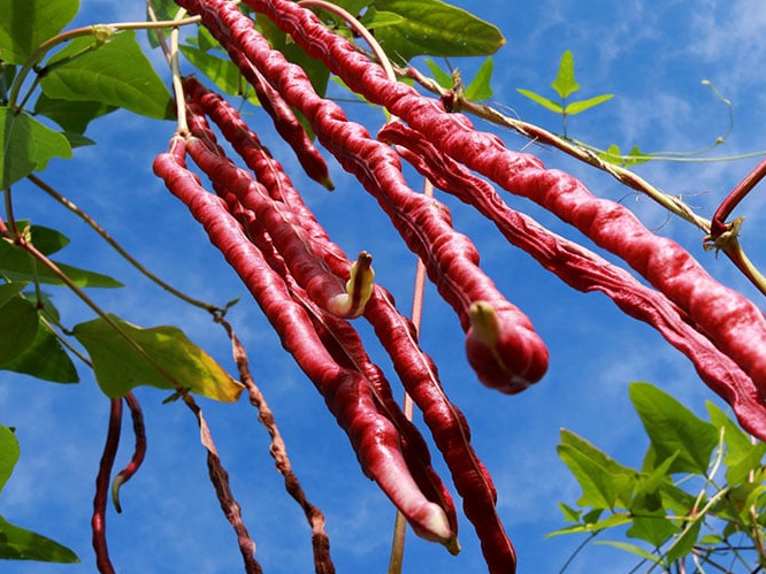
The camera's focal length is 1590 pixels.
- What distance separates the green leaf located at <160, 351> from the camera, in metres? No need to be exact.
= 0.64
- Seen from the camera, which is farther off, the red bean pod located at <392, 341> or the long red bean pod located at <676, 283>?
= red bean pod
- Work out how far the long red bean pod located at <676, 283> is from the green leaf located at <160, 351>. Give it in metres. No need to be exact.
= 0.29
